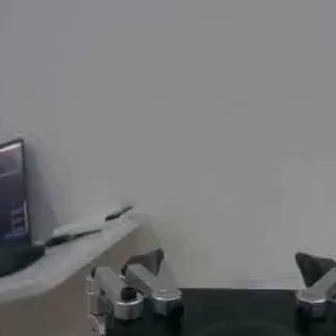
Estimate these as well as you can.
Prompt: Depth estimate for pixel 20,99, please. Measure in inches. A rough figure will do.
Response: 35in

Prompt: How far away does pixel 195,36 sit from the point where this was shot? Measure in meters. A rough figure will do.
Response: 0.74m

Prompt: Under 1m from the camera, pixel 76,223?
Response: yes

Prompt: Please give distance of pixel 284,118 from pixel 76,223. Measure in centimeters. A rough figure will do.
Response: 51cm

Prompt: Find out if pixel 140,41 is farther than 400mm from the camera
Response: yes

